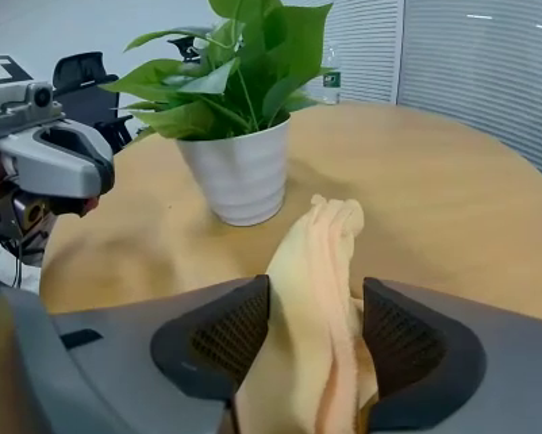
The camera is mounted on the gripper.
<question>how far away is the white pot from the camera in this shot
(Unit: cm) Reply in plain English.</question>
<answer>Its depth is about 16.3 cm.</answer>
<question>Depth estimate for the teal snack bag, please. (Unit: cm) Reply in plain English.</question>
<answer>I can't see the teal snack bag here.</answer>
